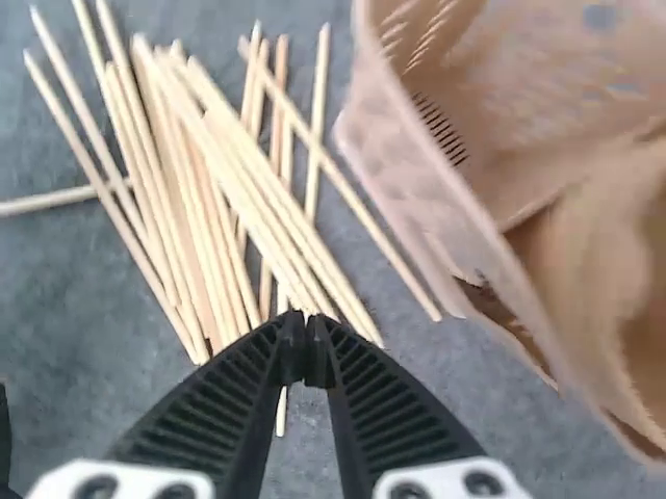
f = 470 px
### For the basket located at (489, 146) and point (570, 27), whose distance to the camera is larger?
The basket located at (489, 146)

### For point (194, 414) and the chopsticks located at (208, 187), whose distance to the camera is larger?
The chopsticks located at (208, 187)

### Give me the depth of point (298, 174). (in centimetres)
27 cm

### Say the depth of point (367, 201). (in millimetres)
271 mm

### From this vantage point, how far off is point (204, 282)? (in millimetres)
263 mm

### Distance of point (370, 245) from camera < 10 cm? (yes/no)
No

